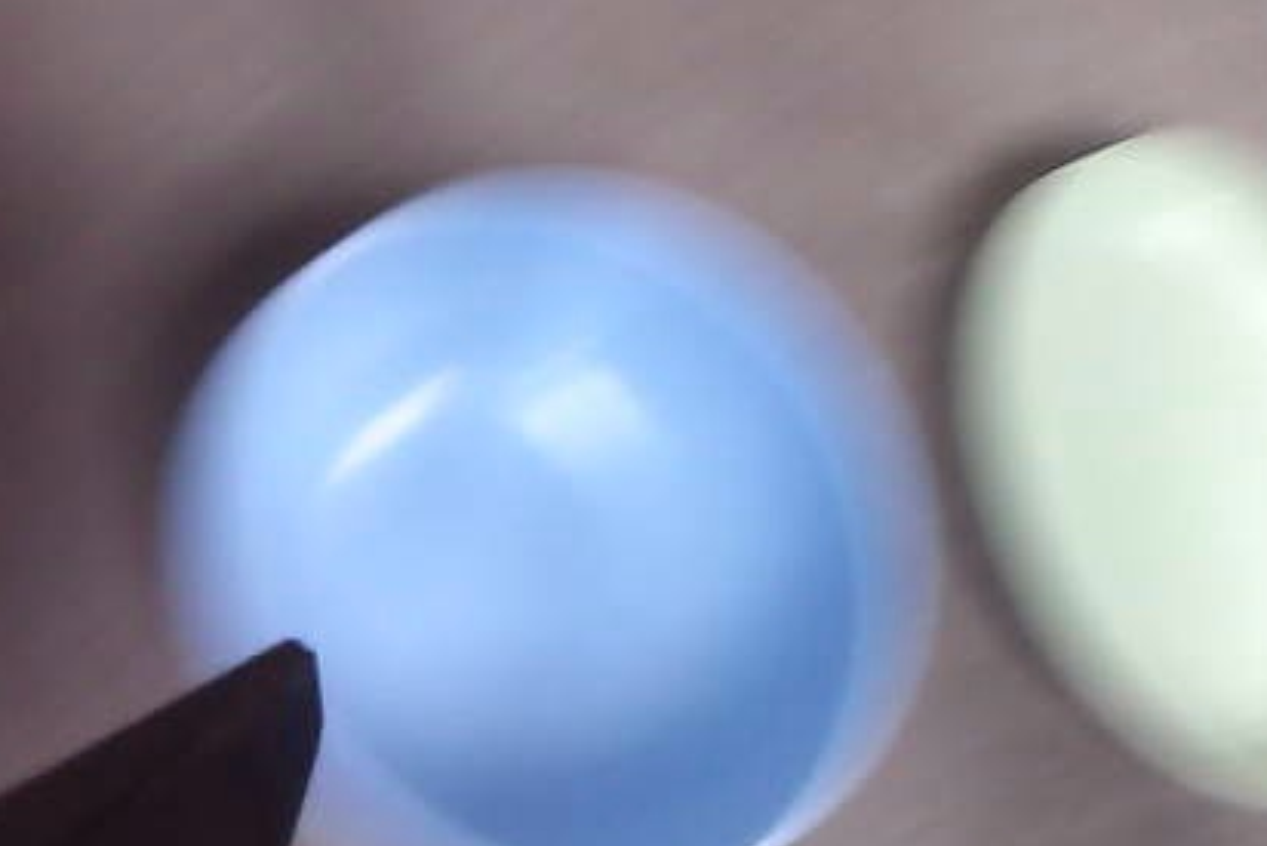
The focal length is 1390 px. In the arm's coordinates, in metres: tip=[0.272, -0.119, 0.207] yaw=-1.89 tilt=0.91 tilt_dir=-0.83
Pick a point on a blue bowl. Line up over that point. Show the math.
Blue bowl: pixel (567, 472)
Spot straight below the gripper: (327, 825)
Error right in the image ≈ 0.041 m
Error up in the image ≈ 0.077 m
Image right, in the arm's axes = (cos(yaw), sin(yaw)) = (cos(-1.89), sin(-1.89)) = (-0.314, -0.949)
Image up, in the arm's axes = (-sin(yaw), cos(yaw)) = (0.949, -0.314)
Move = error right × image right + error up × image up = 0.041 × (-0.314, -0.949) + 0.077 × (0.949, -0.314) = (0.060, -0.063) m
Target = tip + move = (0.272, -0.119) + (0.060, -0.063) = (0.332, -0.182) m
Distance to move = √(0.060² + (-0.063)²) = 0.087 m
Already lined up (within 0.02 m)? 0.087 ≥ 0.02, so no
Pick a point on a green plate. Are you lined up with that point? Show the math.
Green plate: pixel (1219, 435)
Spot straight below the gripper: (327, 825)
Error right in the image ≈ 0.248 m
Error up in the image ≈ 0.121 m
Image right, in the arm's axes = (cos(yaw), sin(yaw)) = (cos(-1.89), sin(-1.89)) = (-0.314, -0.949)
Image up, in the arm's axes = (-sin(yaw), cos(yaw)) = (0.949, -0.314)
Move = error right × image right + error up × image up = 0.248 × (-0.314, -0.949) + 0.121 × (0.949, -0.314) = (0.037, -0.273) m
Target = tip + move = (0.272, -0.119) + (0.037, -0.273) = (0.309, -0.392) m
Distance to move = √(0.037² + (-0.273)²) = 0.275 m
Lined up (within 0.02 m)? 0.275 ≥ 0.02, so no
